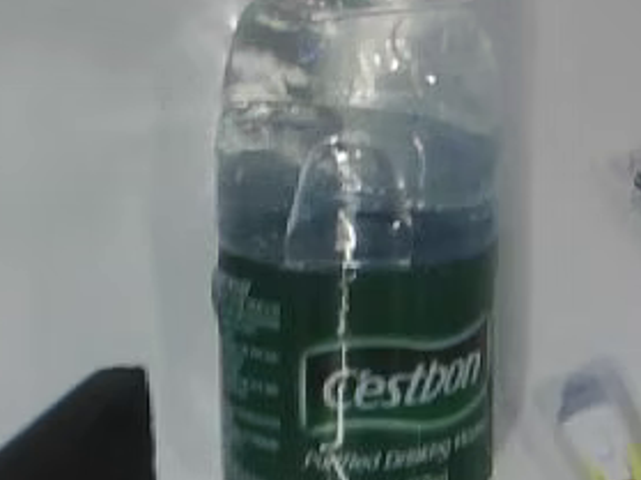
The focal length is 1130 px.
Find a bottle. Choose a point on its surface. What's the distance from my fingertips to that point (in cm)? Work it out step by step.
Where the fingertips would meet: pixel (466, 444), depth ≈ 12.0 cm
Bottle: pixel (359, 122), depth ≈ 21.8 cm
Forward = object depth - fingertip depth = 21.8 - 12.0 = 9.8 cm
Right of the fingertips ≈ -1.9 cm
Down from the fingertips ≈ -3.7 cm
Total distance = √(forward² + right² + down²) = √(9.8² + (-1.9)² + (-3.7)²) = 10.6 cm
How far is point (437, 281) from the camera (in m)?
0.222
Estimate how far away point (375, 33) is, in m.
0.219
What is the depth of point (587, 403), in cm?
27.9
